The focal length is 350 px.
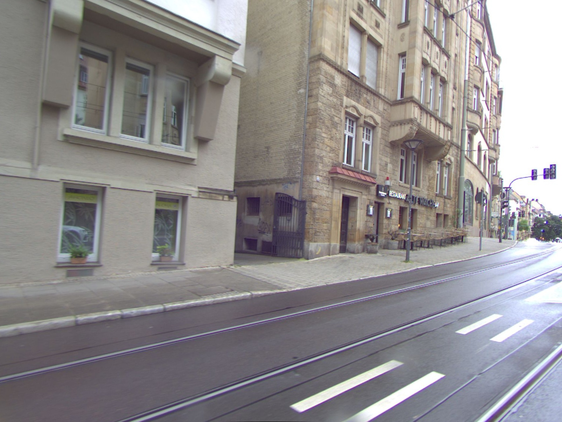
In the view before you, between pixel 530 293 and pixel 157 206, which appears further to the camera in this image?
pixel 157 206

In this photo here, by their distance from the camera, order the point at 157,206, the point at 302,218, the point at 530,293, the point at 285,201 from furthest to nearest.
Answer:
the point at 285,201 → the point at 302,218 → the point at 157,206 → the point at 530,293

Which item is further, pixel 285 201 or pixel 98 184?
pixel 285 201

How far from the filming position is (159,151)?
8647 millimetres

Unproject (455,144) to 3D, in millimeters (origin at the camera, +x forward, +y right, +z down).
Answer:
(23867, 11811, -4312)

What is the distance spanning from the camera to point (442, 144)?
63.1ft

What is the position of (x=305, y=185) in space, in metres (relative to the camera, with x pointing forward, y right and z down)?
(12.47, 0.87, -0.89)

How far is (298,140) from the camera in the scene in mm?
12892

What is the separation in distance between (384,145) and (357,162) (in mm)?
2618

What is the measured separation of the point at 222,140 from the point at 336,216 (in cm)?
564

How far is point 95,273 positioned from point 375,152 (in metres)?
12.4

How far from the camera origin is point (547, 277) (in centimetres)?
915

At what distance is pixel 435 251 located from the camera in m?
15.0

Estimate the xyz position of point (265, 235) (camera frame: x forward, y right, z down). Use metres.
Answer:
(13.81, -0.65, 0.93)

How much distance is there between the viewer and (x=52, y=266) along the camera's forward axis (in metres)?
7.17

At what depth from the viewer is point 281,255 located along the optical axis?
12.5m

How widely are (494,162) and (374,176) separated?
1255 inches

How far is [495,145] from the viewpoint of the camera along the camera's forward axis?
4028cm

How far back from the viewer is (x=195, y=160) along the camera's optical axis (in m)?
9.35

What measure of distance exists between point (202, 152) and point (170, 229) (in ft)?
7.32

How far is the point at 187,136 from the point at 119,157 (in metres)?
1.87

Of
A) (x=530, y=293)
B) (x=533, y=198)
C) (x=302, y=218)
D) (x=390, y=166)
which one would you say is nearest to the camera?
(x=530, y=293)

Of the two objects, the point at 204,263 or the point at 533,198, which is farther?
the point at 533,198
